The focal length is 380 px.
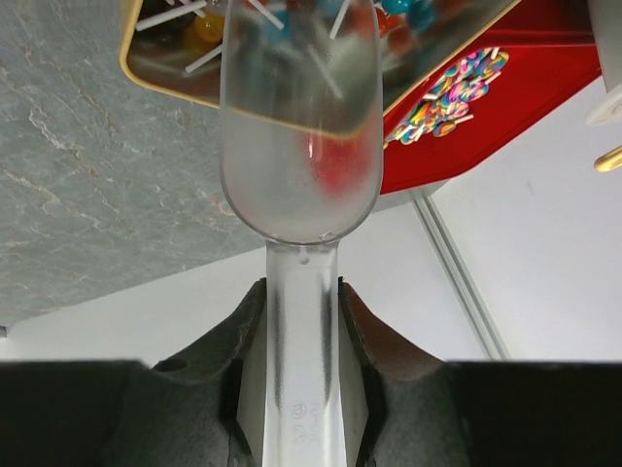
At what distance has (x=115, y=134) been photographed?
231 mm

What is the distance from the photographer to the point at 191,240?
1.502ft

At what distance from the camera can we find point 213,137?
0.901 ft

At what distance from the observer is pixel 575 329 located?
55.2 centimetres

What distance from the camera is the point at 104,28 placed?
164mm

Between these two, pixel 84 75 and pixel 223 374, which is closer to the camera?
pixel 223 374

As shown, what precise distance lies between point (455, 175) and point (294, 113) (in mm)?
326

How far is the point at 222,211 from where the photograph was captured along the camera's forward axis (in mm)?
409

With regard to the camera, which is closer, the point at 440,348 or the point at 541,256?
the point at 541,256

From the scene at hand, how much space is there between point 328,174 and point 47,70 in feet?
0.486

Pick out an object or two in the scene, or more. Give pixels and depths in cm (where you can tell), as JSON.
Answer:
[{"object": "red tray", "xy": [544, 73], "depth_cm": 31.5}, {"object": "clear scoop", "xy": [299, 146]}]

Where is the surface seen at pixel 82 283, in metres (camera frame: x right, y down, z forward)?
(-0.271, 0.059, 0.449)

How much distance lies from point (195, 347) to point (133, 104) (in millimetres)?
179

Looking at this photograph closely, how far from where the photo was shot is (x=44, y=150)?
220mm

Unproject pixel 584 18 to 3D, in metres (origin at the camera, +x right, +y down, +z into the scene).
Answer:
(0.166, -0.130, 0.227)

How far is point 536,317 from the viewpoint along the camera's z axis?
0.609 m

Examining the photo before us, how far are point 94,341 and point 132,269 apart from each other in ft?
0.530

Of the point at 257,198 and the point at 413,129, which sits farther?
the point at 413,129
